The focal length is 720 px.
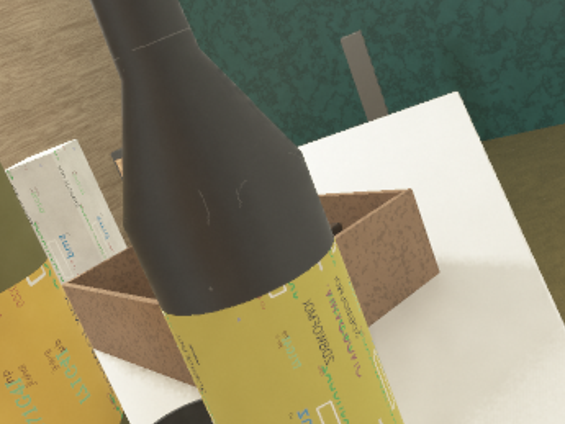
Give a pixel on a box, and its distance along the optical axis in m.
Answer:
(66, 210), 0.800 m

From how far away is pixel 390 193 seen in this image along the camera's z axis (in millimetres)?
591

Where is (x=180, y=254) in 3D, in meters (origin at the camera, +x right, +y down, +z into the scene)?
(-0.036, 0.015, 0.255)

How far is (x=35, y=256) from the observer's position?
1.384 ft

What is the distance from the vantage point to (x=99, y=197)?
2.794 feet

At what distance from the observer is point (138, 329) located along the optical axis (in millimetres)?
596

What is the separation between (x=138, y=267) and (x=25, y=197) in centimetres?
16.6

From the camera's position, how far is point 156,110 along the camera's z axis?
25.5cm

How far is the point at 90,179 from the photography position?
2.776ft

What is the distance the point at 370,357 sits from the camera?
290mm

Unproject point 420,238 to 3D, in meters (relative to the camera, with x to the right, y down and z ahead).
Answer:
(0.108, 0.021, 0.584)

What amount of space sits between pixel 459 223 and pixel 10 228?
16.71 inches

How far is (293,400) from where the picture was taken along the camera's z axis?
10.55 inches

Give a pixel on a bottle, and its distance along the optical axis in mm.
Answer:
(254, 288), 257 mm
